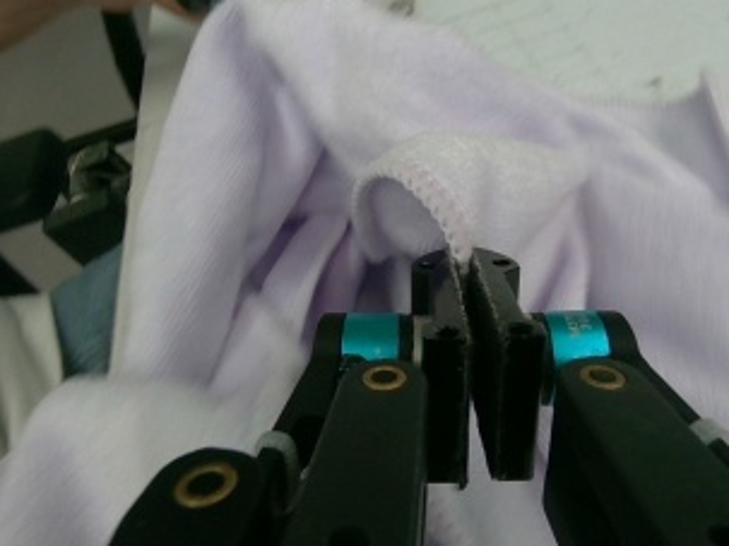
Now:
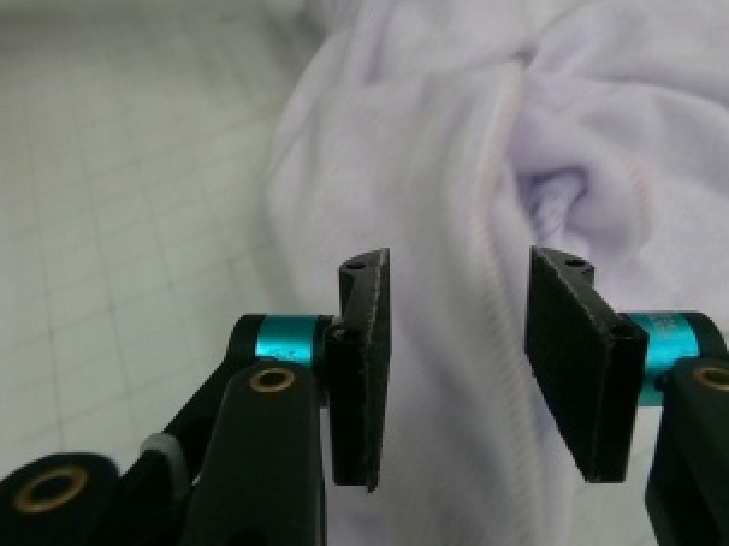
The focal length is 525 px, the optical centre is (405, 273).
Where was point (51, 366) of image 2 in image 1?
hidden
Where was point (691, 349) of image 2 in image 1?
on the gripper
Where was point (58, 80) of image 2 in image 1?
hidden
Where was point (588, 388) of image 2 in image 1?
on the gripper
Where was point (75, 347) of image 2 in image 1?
hidden
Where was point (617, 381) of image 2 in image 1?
on the gripper
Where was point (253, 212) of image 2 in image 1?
hidden
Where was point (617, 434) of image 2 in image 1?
on the gripper
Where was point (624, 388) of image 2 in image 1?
on the gripper
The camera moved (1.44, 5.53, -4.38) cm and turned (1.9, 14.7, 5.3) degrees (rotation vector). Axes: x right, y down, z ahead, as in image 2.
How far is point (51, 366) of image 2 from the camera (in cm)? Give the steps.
Same point in image 1: hidden, so can't triangulate
Depth ≈ 19.0 cm
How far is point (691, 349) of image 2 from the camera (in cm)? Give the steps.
Same point in image 1: it moves with the camera, so can't triangulate
Depth ≈ 7.5 cm
